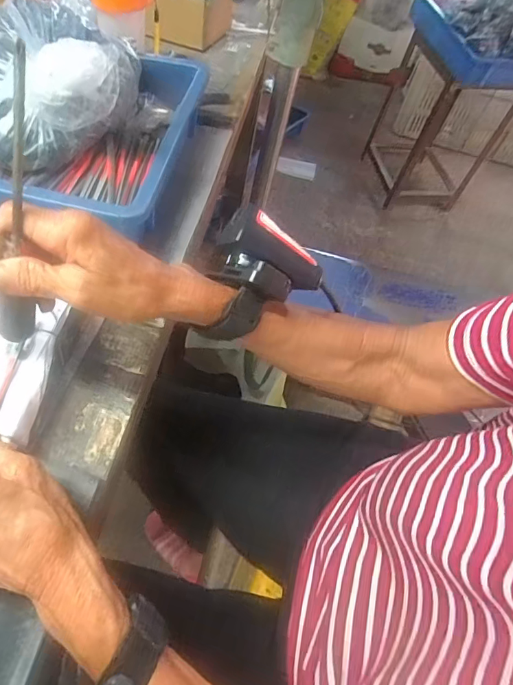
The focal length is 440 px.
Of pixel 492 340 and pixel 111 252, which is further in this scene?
pixel 492 340

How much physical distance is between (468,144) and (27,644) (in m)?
2.063

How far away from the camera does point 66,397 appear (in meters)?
0.339

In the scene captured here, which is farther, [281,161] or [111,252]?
[281,161]

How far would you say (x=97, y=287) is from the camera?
0.236 meters

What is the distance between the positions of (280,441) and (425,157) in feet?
5.144

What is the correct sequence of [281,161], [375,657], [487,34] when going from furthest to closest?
[281,161] > [487,34] > [375,657]

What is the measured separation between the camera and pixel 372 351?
0.339 meters

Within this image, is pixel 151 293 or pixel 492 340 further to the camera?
pixel 492 340

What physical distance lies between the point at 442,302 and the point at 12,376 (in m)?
1.114

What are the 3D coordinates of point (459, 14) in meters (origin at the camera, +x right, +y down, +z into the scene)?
(0.487, -0.811, 1.155)

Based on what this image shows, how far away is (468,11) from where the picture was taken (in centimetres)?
114.2

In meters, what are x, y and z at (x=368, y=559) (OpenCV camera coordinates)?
(0.072, 0.147, 0.324)

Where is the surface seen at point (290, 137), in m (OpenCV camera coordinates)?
(0.114, -0.784, 1.700)

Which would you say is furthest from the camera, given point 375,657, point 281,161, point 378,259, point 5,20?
point 281,161

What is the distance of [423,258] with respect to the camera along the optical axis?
1.465 m

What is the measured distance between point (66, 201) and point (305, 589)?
14.33 inches

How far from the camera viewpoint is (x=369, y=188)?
169.8 cm

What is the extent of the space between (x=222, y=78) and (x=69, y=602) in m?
0.696

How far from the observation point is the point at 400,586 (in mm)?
295

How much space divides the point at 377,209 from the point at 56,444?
1.463 m

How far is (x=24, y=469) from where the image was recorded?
9.00 inches

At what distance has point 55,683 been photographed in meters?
0.205
